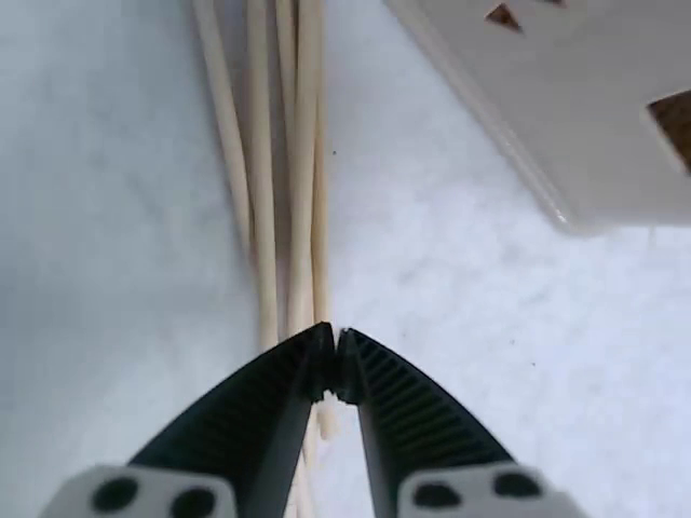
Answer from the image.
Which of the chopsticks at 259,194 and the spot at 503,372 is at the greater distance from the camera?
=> the spot at 503,372
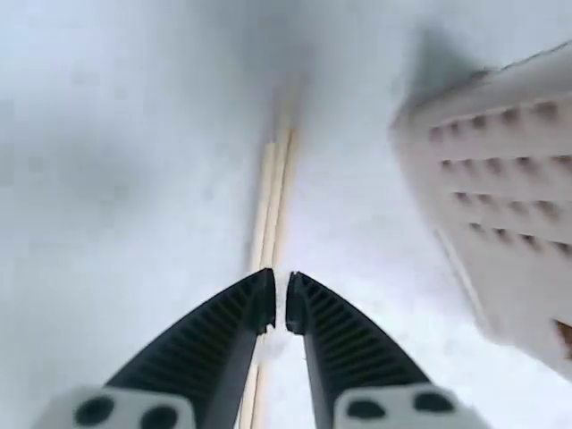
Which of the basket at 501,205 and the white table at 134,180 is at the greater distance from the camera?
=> the white table
